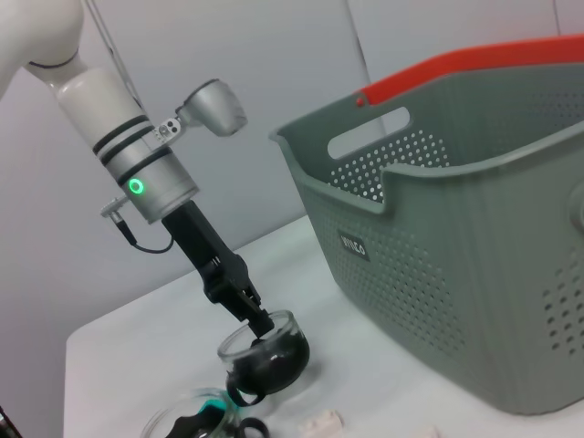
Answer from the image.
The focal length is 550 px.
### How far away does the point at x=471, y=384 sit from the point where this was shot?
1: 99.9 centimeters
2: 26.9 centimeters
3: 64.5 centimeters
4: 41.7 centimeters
4

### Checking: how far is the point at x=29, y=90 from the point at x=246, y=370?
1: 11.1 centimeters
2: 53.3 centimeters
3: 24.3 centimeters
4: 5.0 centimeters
2

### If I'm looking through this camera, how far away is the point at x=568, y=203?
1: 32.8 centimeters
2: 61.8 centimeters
1

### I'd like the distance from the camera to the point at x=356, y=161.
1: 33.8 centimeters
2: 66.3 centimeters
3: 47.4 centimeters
2

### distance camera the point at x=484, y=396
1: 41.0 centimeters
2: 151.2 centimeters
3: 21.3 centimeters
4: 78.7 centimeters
1

